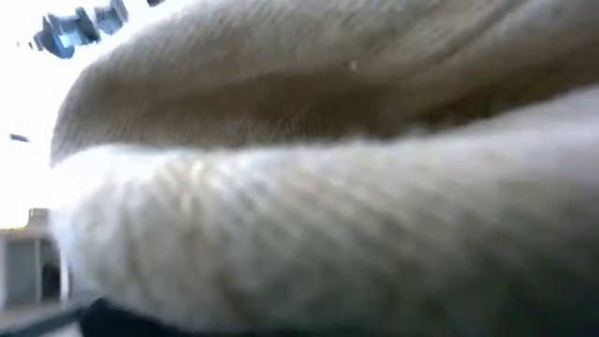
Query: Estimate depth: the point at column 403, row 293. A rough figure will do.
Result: About 4 cm from the camera.
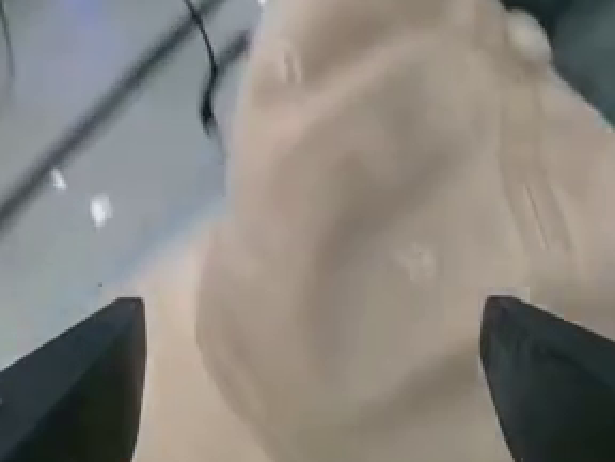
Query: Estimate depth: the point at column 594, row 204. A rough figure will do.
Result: About 18 cm from the camera.
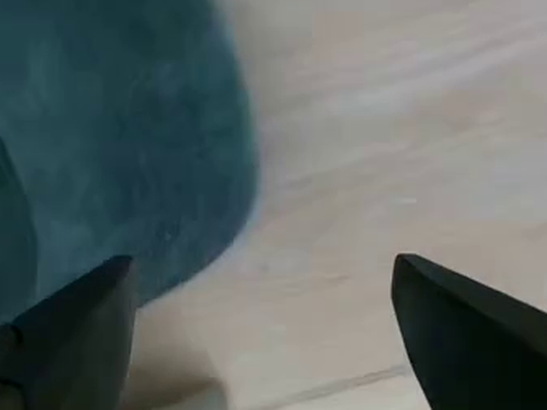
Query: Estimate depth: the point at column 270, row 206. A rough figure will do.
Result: About 21 cm from the camera.
